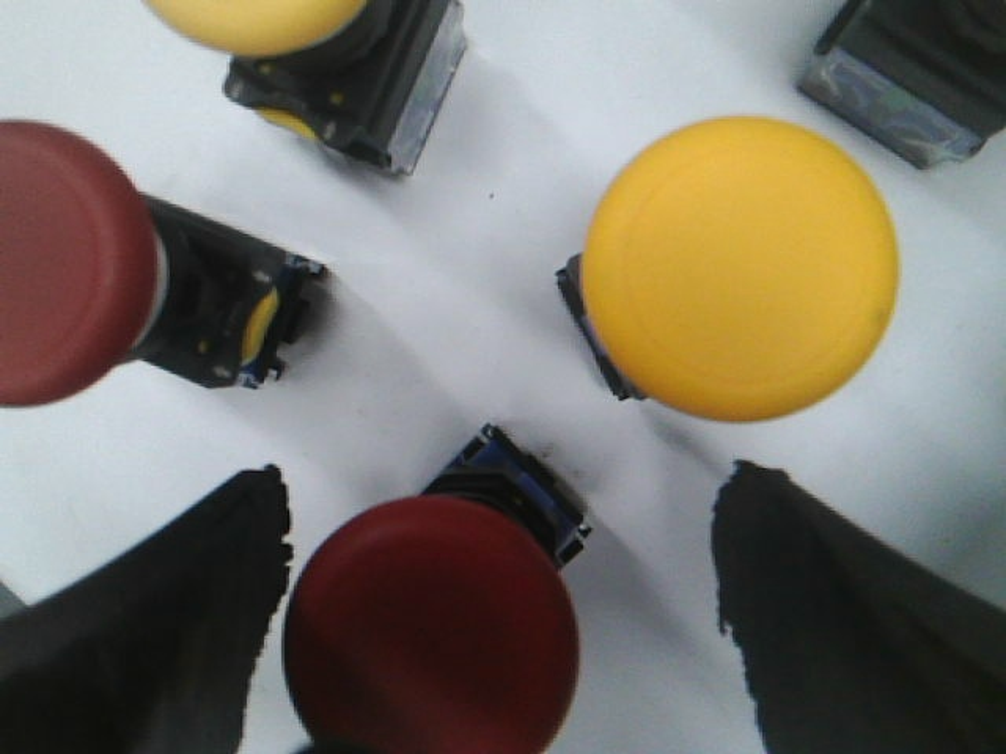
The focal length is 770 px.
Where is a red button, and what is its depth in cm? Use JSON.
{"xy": [79, 247], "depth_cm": 9.9}
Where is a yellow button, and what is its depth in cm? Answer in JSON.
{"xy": [742, 252], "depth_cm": 9.4}
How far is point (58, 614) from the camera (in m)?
0.077
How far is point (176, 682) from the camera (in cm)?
9.0
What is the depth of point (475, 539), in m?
0.098
